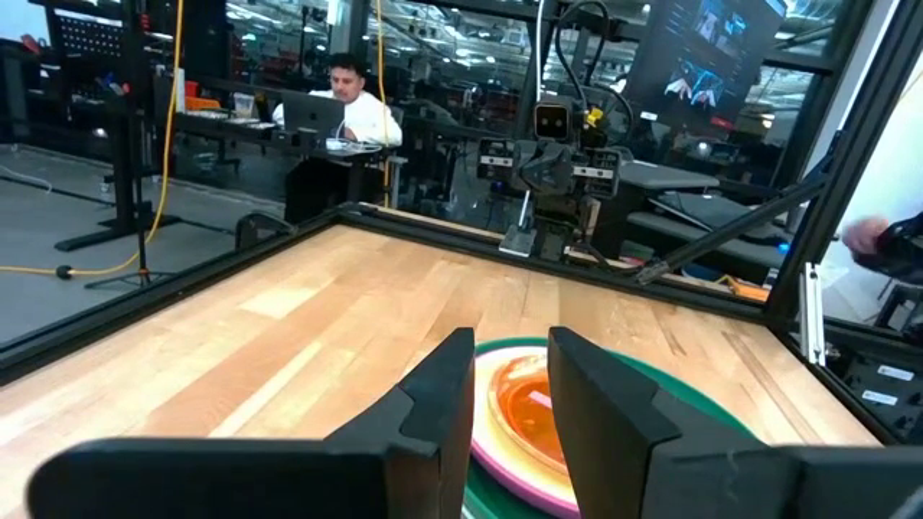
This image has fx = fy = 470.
Q: how far in front of the tool tip is the dark green plate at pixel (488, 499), along the approach
[inches] Return JSON.
A: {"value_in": 4.4}
Q: What is the up/down distance the TCP must travel in the tool frame to align with the dark green plate in inches? Return JSON. Positive means down.
A: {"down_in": 6.6}
